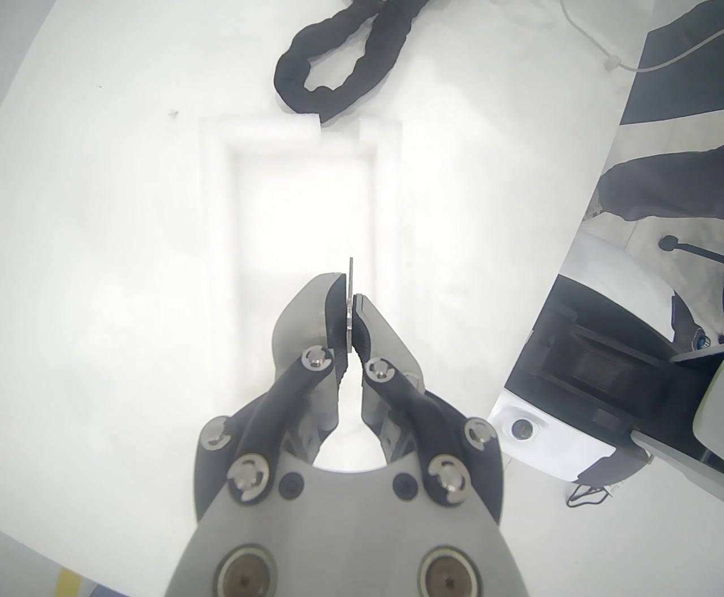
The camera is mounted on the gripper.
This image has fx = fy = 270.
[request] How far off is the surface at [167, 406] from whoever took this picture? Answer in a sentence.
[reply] The depth is 0.265 m.
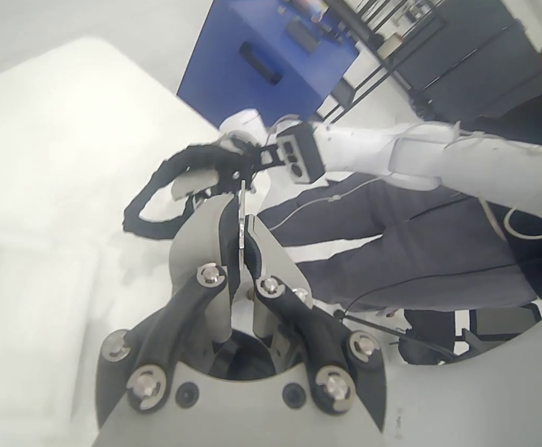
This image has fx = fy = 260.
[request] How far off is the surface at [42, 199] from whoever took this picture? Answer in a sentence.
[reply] The depth is 0.382 m.
